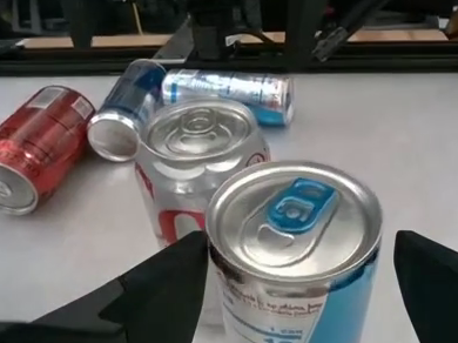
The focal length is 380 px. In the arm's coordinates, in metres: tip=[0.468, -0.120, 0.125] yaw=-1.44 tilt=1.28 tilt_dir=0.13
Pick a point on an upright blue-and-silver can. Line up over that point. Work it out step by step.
Upright blue-and-silver can: pixel (289, 263)
Going straight down, the gripper lands at: (299, 246)
Gap right in the image ~ -0.003 m
Gap up in the image ~ -0.013 m
Image right, in the arm's axes = (cos(yaw), sin(yaw)) = (cos(-1.44), sin(-1.44)) = (0.130, -0.991)
Image up, in the arm's axes = (-sin(yaw), cos(yaw)) = (0.991, 0.130)
Move = gap right * image right + gap up * image up = -0.003 * (0.130, -0.991) + (-0.013) * (0.991, 0.130) = (-0.013, 0.001) m
New position = tip + move = (0.468, -0.120) + (-0.013, 0.001) = (0.455, -0.119) m
Distance to move = sqrt((-0.013)**2 + 0.001**2) = 0.013 m
Already lined up (within 0.02 m)? 0.013 < 0.02, so yes
